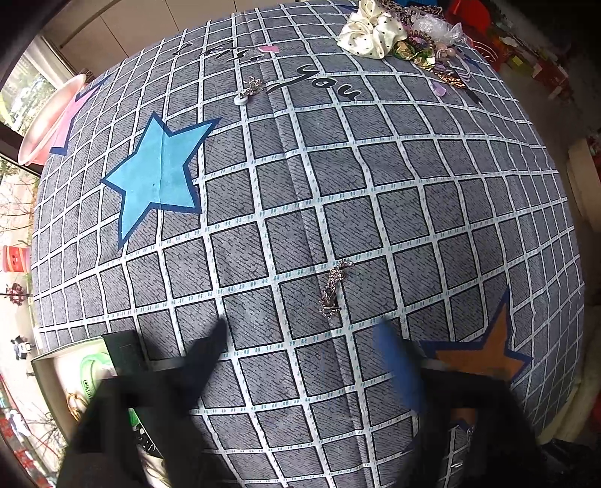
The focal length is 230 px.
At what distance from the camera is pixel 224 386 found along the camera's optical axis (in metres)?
0.141

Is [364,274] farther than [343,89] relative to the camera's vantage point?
No

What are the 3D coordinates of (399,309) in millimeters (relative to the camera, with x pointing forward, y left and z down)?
(148, -67, 37)

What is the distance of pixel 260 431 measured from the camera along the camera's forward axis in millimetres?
137

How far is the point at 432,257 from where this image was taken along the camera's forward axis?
152 mm

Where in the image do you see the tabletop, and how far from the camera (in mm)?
[413,187], 156 mm

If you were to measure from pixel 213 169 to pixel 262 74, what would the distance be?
4.58 inches

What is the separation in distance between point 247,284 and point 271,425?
109 mm

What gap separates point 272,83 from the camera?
0.559 feet

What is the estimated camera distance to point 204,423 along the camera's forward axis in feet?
0.446

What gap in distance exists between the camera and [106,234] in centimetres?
15.4

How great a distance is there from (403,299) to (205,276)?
138 millimetres

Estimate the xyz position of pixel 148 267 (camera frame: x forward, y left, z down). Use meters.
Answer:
(0.150, 0.118, 0.008)

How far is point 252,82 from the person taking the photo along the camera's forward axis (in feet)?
0.554

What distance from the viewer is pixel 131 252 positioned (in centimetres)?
15.1

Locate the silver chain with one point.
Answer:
[332, 287]

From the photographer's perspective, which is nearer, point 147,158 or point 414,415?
point 414,415

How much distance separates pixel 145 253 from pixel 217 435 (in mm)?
156
